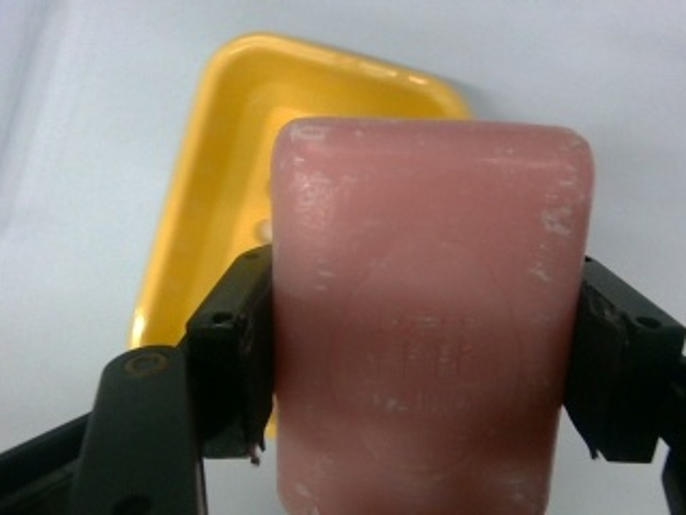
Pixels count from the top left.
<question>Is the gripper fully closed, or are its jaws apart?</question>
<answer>Its jaws are apart, closed only as far as the object between them allows.</answer>
<question>Taking depth into account, what's the distance between the spot at pixel (397, 282) and the pink soap bar seen at (429, 312) (m)?</question>
<answer>0.006</answer>
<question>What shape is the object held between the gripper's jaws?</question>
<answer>Rectangular with rounded corners</answer>
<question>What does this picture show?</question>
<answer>A black gripper holds a pink bar that looks like soap above a yellow tray on a white surface.</answer>
